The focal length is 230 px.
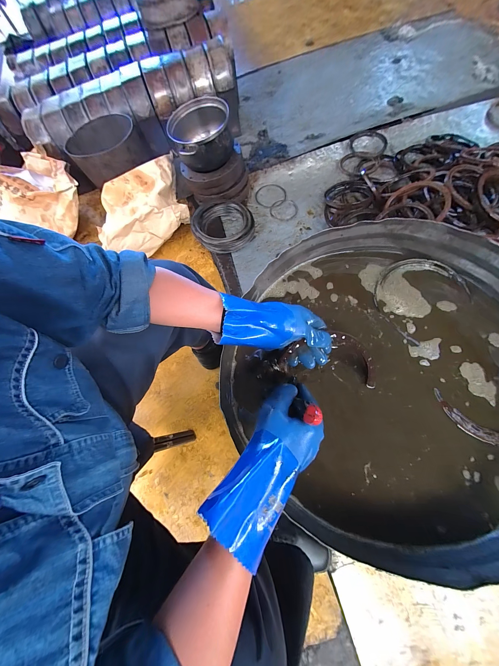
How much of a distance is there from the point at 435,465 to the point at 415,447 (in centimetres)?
3.6

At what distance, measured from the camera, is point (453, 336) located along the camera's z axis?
0.453 metres

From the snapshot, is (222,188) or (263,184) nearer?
(222,188)

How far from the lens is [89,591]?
0.166 meters

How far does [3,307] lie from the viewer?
0.198 meters

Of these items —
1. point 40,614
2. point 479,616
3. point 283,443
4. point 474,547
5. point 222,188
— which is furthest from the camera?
point 222,188

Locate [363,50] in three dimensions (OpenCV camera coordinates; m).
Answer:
(0.672, -1.667, 1.383)

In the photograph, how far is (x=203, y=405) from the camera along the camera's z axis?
0.754 meters

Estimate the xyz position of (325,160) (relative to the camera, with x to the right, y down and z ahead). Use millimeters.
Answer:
(326, -739, 1003)

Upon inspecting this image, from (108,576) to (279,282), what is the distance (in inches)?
19.14

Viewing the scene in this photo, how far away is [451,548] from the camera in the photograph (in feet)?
1.132

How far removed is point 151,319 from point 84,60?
163.4 centimetres

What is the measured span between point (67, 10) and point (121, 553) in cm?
281.8

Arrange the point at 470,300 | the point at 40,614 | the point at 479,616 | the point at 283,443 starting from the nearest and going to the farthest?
the point at 40,614
the point at 283,443
the point at 470,300
the point at 479,616

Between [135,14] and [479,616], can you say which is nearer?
[479,616]

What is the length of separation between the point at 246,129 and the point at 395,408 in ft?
4.633

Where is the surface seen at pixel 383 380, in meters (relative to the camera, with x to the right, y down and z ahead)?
(0.251, 0.089, 0.437)

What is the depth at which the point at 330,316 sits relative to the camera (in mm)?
489

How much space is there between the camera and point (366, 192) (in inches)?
35.11

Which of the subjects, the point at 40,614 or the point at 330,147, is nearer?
the point at 40,614

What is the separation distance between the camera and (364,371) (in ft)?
1.459

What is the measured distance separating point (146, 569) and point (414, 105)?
188.9cm

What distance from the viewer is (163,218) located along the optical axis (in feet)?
2.874
